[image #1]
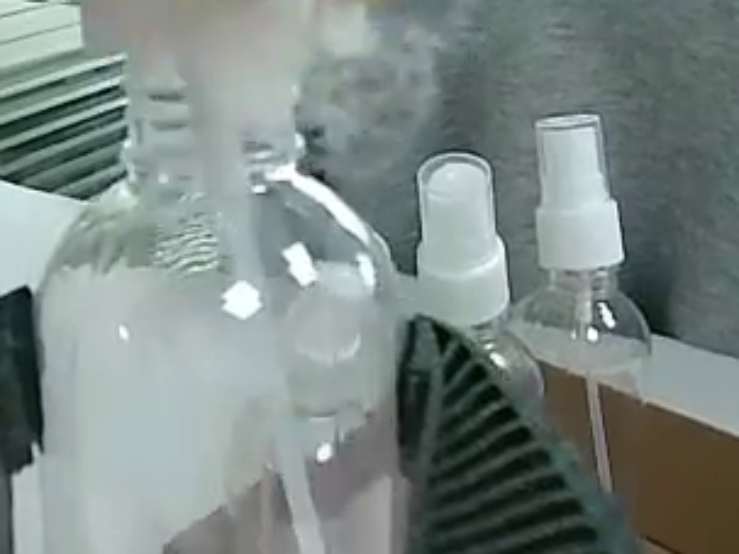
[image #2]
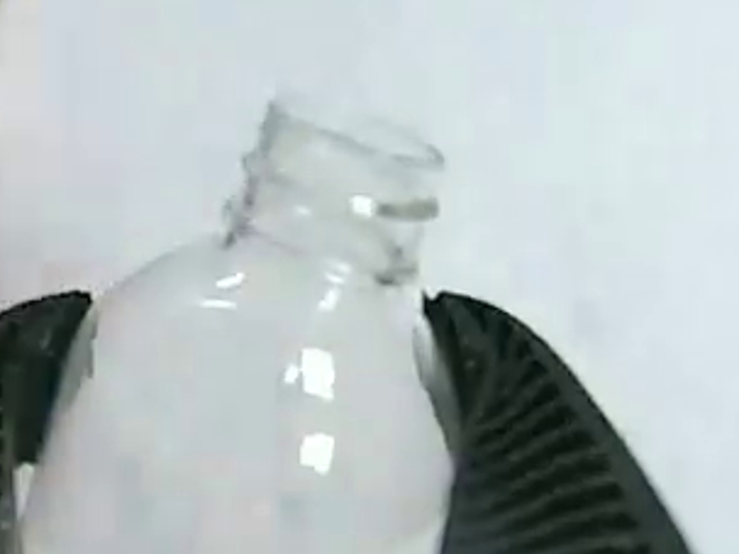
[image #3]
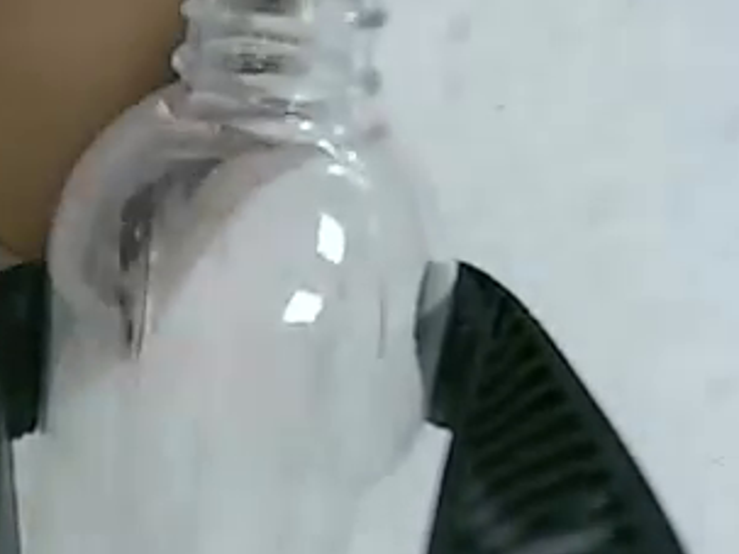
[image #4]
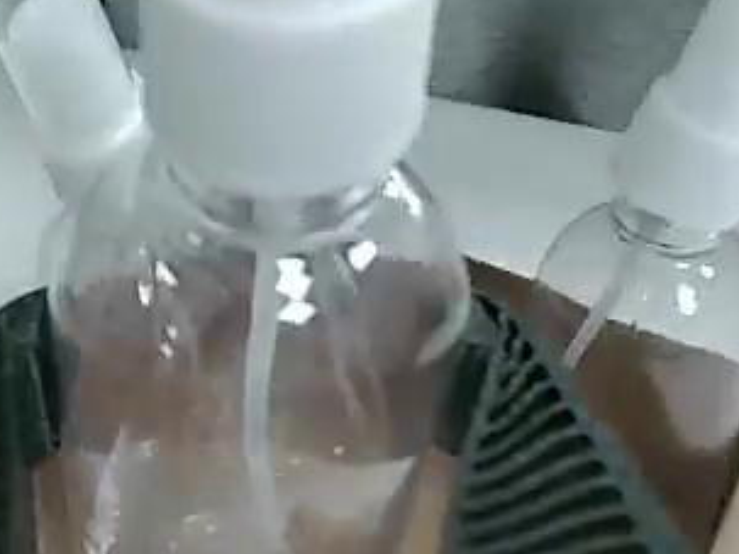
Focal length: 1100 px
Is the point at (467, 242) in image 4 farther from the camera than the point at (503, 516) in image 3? yes
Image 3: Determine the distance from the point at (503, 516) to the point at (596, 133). 7.2 inches
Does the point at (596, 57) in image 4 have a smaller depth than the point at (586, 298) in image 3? no
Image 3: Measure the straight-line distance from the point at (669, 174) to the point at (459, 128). 2.0 inches
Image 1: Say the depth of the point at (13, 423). 4.7 inches
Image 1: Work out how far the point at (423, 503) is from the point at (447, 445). 0.4 inches
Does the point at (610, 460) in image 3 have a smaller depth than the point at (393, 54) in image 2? yes
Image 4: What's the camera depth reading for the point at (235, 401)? 4.5 inches
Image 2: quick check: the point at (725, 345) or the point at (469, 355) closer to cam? the point at (469, 355)
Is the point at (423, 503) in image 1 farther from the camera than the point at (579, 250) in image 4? no
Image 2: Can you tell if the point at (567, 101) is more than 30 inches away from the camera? no
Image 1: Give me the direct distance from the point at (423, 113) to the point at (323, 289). 16.2 inches
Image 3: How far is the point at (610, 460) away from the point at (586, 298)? 6.1 inches
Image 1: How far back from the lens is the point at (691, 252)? 18.7 inches
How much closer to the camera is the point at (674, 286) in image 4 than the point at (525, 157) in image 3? 2.4 inches
